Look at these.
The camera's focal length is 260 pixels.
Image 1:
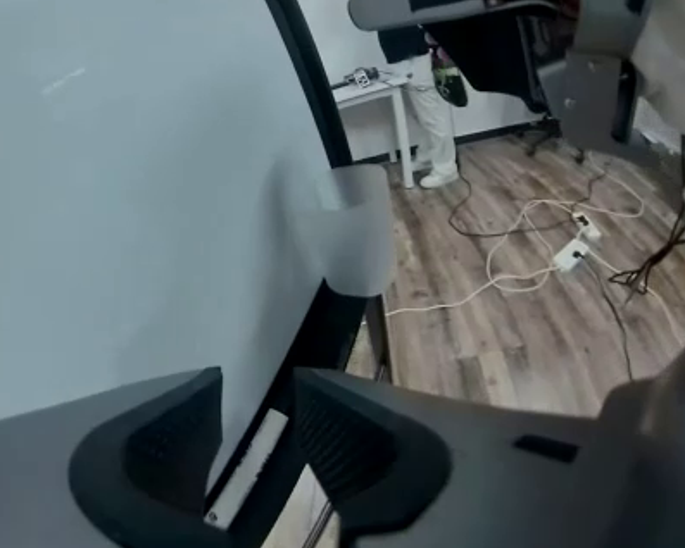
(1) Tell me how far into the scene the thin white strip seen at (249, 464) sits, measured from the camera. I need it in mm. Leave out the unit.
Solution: 164
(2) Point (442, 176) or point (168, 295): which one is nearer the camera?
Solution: point (168, 295)
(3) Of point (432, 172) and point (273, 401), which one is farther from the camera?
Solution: point (432, 172)
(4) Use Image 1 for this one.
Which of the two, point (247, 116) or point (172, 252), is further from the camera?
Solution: point (247, 116)
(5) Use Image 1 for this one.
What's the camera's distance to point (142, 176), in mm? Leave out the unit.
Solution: 88
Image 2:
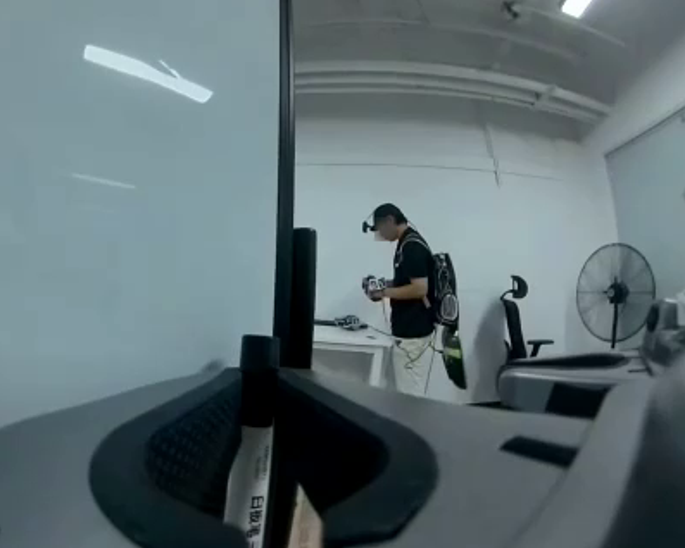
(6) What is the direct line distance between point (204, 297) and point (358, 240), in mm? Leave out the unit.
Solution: 2319
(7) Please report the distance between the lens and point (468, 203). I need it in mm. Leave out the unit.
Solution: 2463
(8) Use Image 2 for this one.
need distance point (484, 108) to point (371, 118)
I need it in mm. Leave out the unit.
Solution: 1257
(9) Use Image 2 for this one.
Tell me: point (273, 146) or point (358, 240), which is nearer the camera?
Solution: point (273, 146)
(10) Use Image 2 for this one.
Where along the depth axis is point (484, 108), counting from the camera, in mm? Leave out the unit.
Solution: 2476
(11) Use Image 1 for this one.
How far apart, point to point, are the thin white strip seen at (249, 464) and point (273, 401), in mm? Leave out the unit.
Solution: 54
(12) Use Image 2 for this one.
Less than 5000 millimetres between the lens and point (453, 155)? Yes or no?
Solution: yes
